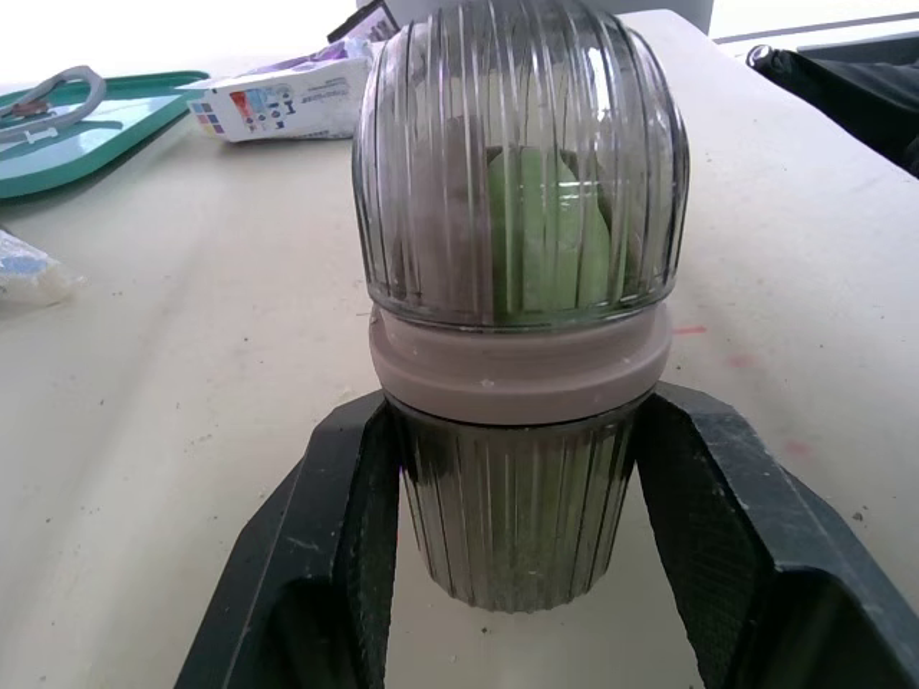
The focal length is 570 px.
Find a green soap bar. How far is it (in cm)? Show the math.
Pixel: (534, 257)
Endpoints: (492, 235), (607, 230)
Apparent size = sqrt((607 - 492)^2 + (235 - 230)^2) = 115 px
Actual size ≈ 1.4 cm
Distance = focal length * actual size / apparent size = 570 * 1.4 / 115 = 6.9 cm
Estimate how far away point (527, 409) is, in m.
0.070
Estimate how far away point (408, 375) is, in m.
0.074
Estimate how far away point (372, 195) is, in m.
0.071
